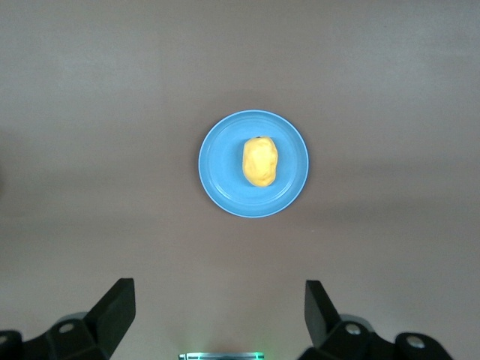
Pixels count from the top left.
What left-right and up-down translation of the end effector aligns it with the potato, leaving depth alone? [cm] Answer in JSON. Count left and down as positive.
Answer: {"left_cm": -4.4, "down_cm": -5.3}
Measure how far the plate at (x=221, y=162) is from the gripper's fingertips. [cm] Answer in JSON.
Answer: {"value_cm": 38.3}
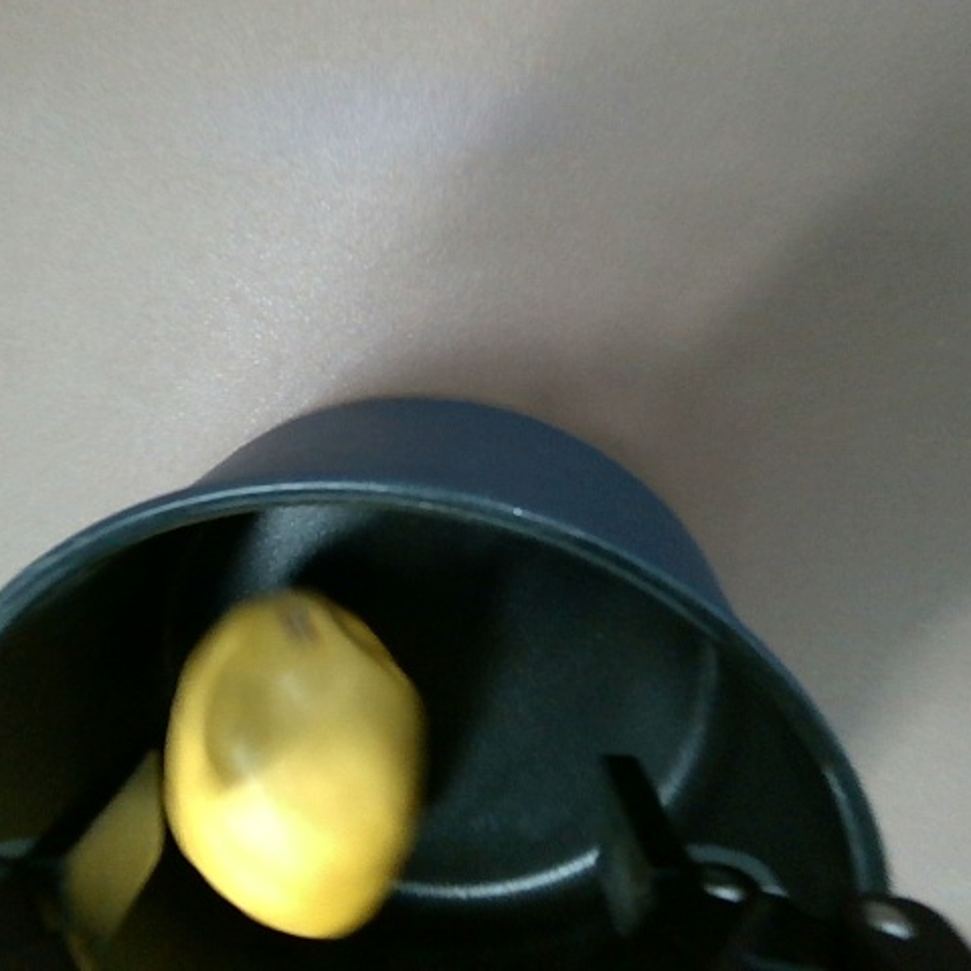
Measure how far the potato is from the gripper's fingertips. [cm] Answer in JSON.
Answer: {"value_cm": 2.0}
